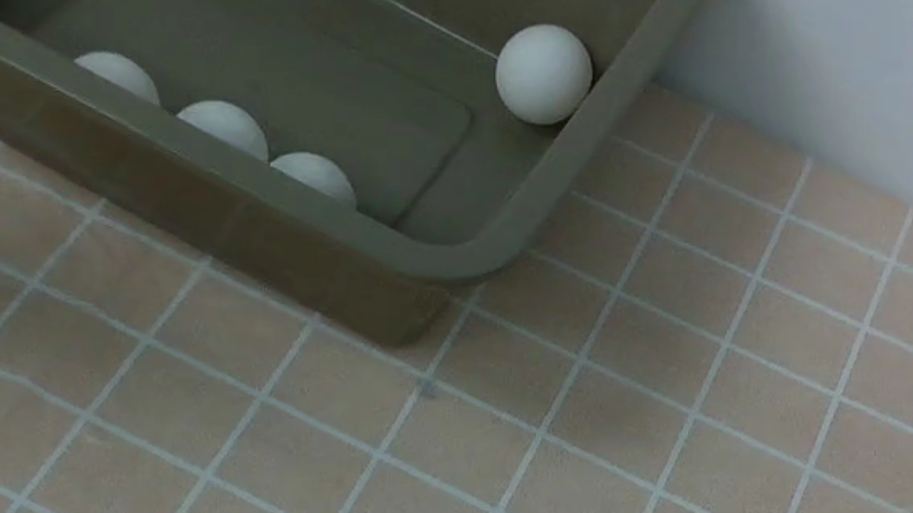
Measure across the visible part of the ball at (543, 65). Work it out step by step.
Actual size ≈ 3.9 cm
Endpoints: (543, 25), (543, 123)
Apparent size = 123 - 25 = 98 px
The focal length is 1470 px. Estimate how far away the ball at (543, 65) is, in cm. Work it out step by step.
Depth = focal length · actual size / apparent size = 1470 · 3.9 / 98 = 58.5 cm
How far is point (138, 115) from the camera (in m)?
0.469
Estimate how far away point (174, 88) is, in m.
0.596
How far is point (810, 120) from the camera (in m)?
0.635
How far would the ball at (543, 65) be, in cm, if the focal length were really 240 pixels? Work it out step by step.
Depth = focal length · actual size / apparent size = 240 · 3.9 / 98 = 9.6 cm
